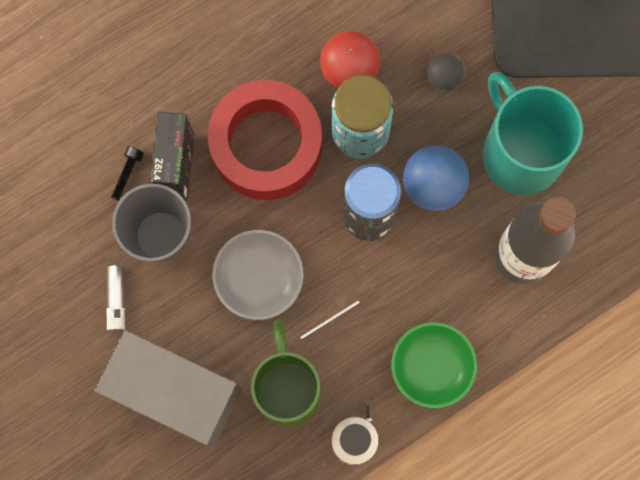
The bowl at 434,365 is approximately 0.08 m in width.
The cup at 152,223 sits 1.47 m from the camera.
By my estimate, the driver bit at 329,320 is 1.45 m from the camera.
Edge to edge, the bottle at 354,441 spans 0.04 m.
